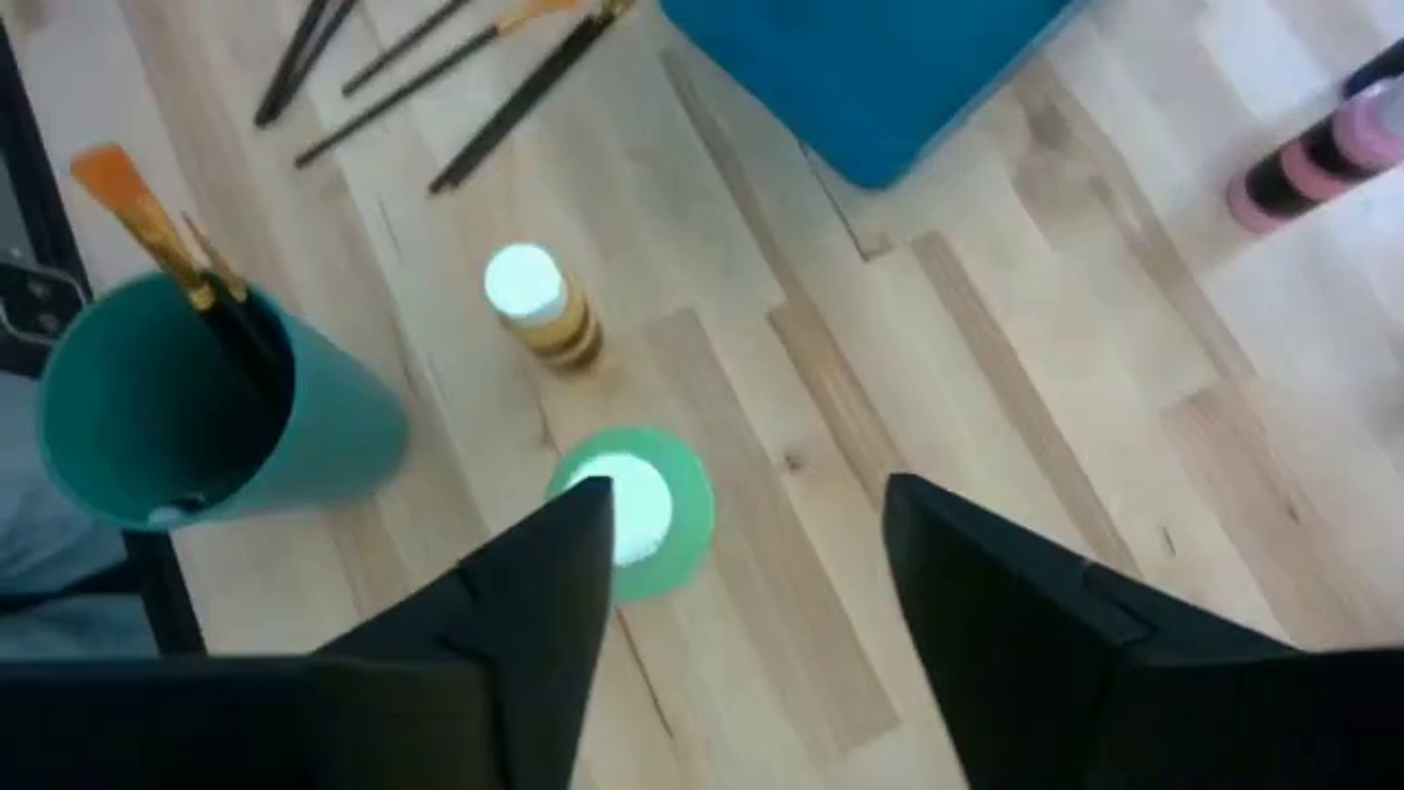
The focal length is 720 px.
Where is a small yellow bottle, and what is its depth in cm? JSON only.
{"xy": [538, 303], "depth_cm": 25.6}
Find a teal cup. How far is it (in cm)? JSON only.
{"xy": [163, 435], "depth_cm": 25.9}
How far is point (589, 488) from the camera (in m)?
0.099
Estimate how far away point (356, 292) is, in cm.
36.2
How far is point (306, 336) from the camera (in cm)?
24.2
